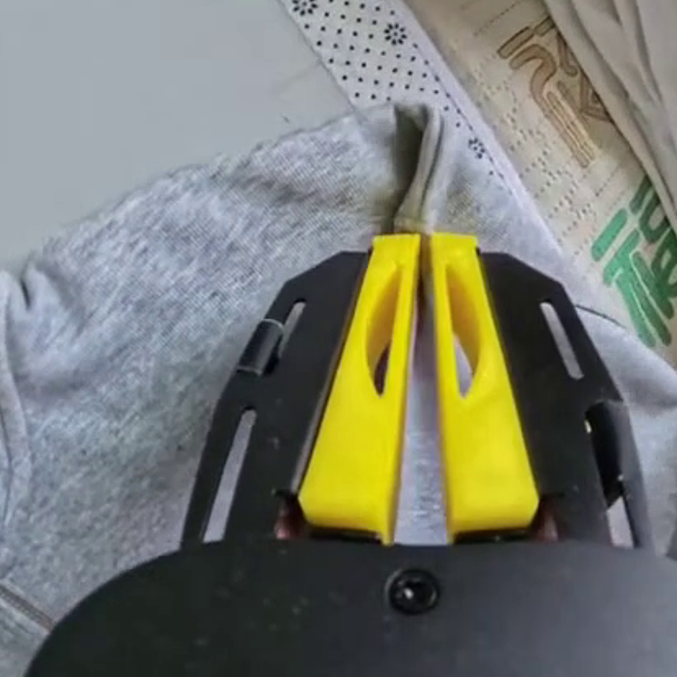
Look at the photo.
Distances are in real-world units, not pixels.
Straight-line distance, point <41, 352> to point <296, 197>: 9.7 cm.
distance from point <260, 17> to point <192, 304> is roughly 10.2 cm
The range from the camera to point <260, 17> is 13.5 cm.
